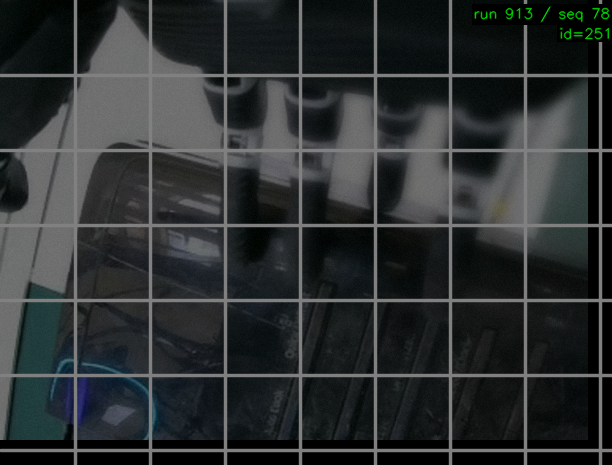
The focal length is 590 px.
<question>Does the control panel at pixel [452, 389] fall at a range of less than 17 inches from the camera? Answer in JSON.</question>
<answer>{"result": true}</answer>
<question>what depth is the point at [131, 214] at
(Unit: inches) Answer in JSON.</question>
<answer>{"result_in": 7.3}</answer>
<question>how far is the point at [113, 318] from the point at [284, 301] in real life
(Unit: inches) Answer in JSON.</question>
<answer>{"result_in": 2.2}</answer>
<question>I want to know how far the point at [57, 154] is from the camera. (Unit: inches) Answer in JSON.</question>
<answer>{"result_in": 24.7}</answer>
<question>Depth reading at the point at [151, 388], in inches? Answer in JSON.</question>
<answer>{"result_in": 7.3}</answer>
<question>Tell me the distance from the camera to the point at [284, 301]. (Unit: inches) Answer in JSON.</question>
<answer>{"result_in": 7.0}</answer>
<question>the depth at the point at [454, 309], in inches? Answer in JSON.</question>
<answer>{"result_in": 6.6}</answer>
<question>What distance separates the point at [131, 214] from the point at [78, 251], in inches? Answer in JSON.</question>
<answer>{"result_in": 0.9}</answer>
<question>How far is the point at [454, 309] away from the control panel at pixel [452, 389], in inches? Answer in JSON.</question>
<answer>{"result_in": 1.0}</answer>
